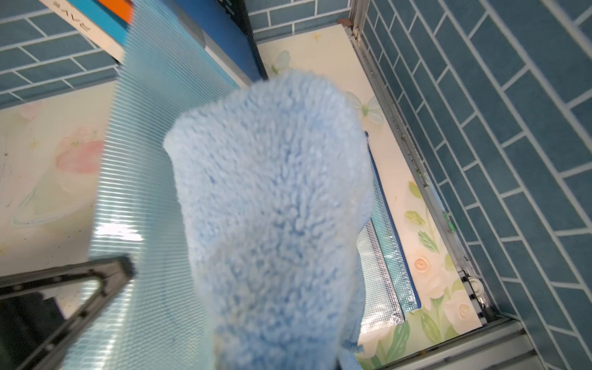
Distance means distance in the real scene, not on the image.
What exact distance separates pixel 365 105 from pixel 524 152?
0.30m

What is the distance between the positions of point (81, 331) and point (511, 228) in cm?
51.7

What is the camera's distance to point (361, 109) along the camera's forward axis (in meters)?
0.50

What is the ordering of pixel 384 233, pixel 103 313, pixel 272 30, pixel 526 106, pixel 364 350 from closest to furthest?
pixel 103 313 → pixel 526 106 → pixel 364 350 → pixel 384 233 → pixel 272 30

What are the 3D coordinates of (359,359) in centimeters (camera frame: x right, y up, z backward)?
(10.7, -26.8, -35.0)

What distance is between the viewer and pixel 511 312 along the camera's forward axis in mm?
375

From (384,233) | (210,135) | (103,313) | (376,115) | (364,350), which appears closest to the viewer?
(210,135)

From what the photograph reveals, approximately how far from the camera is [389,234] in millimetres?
408

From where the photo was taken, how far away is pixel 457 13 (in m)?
0.33

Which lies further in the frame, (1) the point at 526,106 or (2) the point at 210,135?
(1) the point at 526,106

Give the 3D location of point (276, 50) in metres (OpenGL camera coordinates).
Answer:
(-0.053, 0.343, -0.555)

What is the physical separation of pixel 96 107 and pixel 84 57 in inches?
4.58

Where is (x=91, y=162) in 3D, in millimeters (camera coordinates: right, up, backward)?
(-462, 54, -466)

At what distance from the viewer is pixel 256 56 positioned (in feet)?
1.60

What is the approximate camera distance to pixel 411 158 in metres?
0.49

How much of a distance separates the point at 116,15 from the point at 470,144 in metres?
0.56

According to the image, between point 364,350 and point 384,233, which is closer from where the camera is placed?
point 364,350

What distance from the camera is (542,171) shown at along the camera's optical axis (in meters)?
0.28

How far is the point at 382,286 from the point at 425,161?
0.30m

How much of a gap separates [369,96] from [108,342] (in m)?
0.57

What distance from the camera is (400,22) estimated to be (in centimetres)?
46.0

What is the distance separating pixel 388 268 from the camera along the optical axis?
389 mm

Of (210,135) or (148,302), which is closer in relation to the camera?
(210,135)
